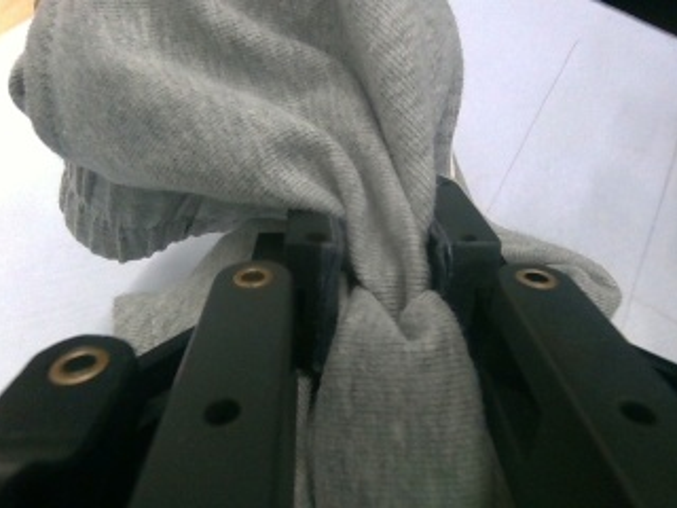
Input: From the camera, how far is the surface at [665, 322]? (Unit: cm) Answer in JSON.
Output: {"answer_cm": 25.3}
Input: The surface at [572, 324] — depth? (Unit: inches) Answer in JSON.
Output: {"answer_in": 2.6}
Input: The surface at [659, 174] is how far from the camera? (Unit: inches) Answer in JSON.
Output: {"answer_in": 11.8}
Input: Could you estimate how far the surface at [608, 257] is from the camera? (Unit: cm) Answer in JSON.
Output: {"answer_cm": 26.6}
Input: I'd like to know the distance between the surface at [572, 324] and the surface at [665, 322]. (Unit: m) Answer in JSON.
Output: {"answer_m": 0.240}
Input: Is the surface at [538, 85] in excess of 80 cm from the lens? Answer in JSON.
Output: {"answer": false}
